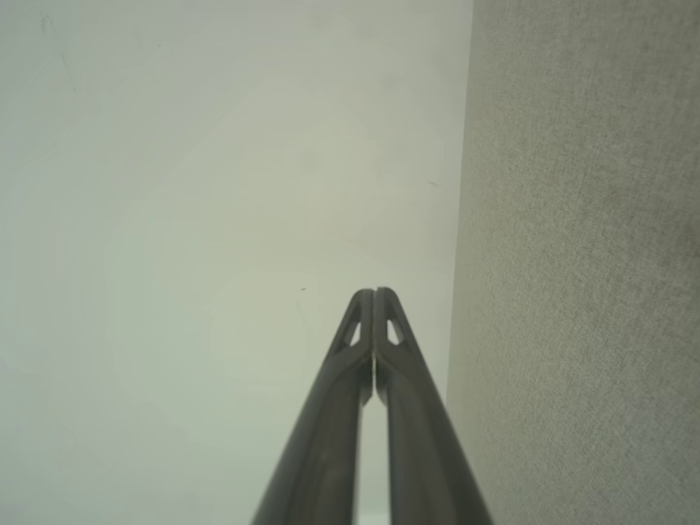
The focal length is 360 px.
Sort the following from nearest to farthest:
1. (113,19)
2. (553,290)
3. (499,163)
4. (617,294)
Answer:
(617,294) < (553,290) < (499,163) < (113,19)

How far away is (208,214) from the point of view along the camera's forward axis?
49.7 centimetres

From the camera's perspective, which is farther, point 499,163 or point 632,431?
point 499,163

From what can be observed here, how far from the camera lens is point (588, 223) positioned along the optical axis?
7.08 inches

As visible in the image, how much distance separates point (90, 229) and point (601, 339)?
0.598m

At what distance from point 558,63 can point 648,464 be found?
22.3 centimetres

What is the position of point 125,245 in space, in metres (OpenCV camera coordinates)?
(-0.305, -0.022, 0.521)

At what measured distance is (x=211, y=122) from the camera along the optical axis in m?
0.465

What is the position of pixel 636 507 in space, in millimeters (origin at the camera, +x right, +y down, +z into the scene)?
(138, 118, 145)

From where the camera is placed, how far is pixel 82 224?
0.516 metres

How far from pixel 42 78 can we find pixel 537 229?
22.75 inches

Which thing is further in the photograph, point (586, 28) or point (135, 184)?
point (135, 184)

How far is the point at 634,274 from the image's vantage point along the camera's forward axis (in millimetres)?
148

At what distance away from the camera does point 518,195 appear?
266 mm

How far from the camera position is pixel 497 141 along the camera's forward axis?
1.026 ft

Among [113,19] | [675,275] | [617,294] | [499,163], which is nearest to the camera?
[675,275]

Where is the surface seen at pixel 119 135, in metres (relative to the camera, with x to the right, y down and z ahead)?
(-0.283, -0.156, 0.478)

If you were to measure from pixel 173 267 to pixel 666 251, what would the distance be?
0.543 metres

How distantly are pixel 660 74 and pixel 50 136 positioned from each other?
0.616 metres

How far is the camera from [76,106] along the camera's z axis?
1.551 ft

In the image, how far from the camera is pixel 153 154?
0.480 m

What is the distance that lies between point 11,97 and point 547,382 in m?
0.663
